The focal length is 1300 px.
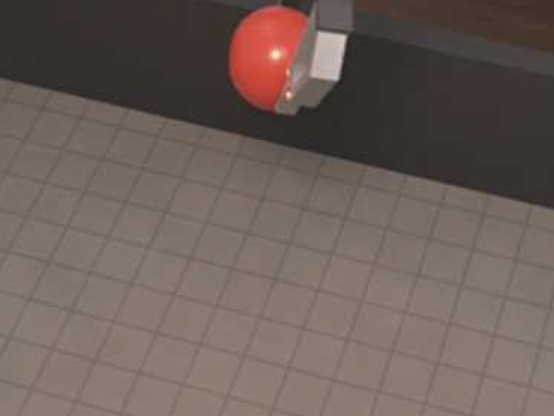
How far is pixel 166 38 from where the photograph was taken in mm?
1002

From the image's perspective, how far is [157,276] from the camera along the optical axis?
100.0cm

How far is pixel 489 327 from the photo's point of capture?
3.128ft

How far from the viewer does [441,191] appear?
1026 millimetres

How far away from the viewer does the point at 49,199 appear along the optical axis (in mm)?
1049
